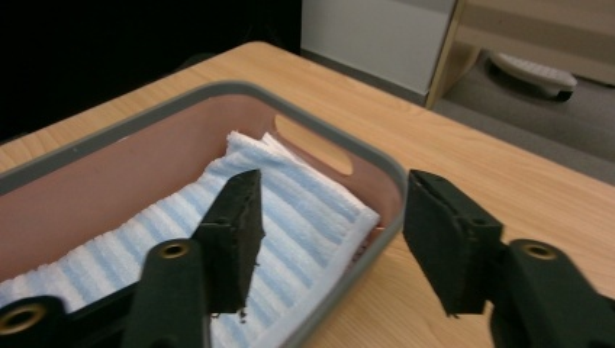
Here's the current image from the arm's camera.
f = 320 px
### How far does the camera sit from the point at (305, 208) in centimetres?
23.8 centimeters

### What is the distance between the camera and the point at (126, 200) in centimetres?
25.2 centimeters

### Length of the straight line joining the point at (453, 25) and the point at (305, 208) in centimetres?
120.4 centimeters

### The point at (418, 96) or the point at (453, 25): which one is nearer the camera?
The point at (453, 25)

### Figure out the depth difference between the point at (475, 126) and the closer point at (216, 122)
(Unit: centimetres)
103.0 centimeters

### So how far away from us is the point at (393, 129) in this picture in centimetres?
36.3 centimeters

